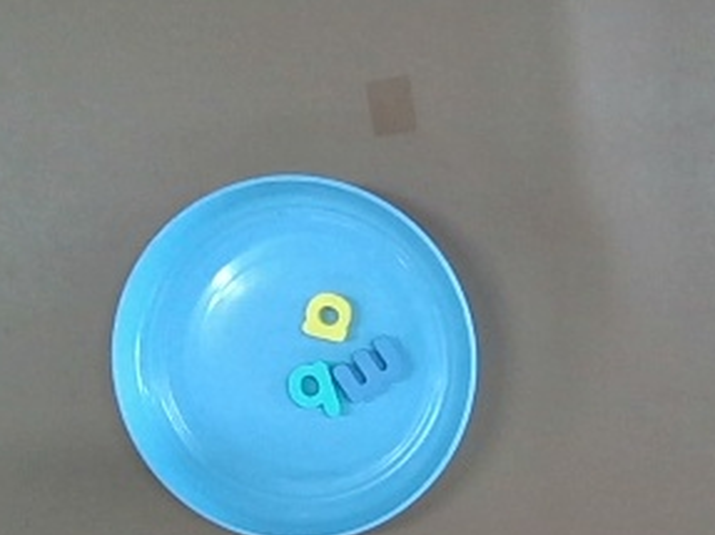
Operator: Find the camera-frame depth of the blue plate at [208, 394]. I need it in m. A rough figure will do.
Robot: Estimated at 0.55 m.
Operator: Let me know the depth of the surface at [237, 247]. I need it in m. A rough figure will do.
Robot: That's 0.54 m.
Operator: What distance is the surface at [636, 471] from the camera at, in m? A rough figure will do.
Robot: Depth: 0.51 m.
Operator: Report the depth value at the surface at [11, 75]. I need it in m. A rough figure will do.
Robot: Maybe 0.57 m.
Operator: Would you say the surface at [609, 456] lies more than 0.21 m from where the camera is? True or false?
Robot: True
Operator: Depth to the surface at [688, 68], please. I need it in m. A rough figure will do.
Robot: Around 0.51 m.
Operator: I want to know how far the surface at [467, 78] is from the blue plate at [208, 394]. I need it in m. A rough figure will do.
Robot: Roughly 0.22 m in a straight line.
